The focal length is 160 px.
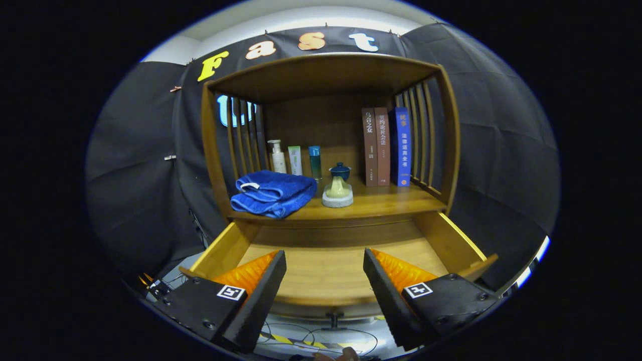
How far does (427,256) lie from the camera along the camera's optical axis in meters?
0.288

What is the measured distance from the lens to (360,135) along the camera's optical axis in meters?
0.587

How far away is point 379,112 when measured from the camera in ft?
1.340

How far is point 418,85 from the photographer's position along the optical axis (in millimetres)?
333

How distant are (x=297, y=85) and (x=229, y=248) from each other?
52.9 cm

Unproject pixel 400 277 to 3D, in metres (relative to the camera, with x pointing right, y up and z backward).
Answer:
(0.050, -0.068, -0.084)

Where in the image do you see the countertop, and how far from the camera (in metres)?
(380, 203), 0.363 metres

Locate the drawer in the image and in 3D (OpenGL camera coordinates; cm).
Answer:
(325,265), at (0.2, -19.7, -32.1)

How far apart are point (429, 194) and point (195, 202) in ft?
4.720

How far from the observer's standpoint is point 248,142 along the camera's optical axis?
1.534ft

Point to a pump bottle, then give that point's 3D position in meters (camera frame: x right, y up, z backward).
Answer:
[277, 156], at (-0.165, 0.121, -0.543)

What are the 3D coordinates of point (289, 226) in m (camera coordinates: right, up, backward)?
(-0.108, -0.140, -0.484)

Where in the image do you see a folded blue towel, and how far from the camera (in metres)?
(273, 193), 0.358 metres

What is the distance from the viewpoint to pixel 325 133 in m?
0.595

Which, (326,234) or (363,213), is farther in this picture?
(326,234)

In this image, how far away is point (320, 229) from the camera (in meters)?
0.459

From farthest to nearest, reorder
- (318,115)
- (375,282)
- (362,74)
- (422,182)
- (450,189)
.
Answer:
(318,115) → (422,182) → (362,74) → (450,189) → (375,282)

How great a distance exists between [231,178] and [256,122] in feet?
1.848

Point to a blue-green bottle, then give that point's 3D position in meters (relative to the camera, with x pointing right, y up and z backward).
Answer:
[315, 161], at (-0.033, 0.099, -0.548)

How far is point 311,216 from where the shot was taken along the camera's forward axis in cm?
33.1

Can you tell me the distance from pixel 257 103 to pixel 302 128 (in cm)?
21.8

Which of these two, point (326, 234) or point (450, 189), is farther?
point (326, 234)

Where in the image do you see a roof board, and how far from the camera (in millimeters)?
(321, 70), 291 millimeters
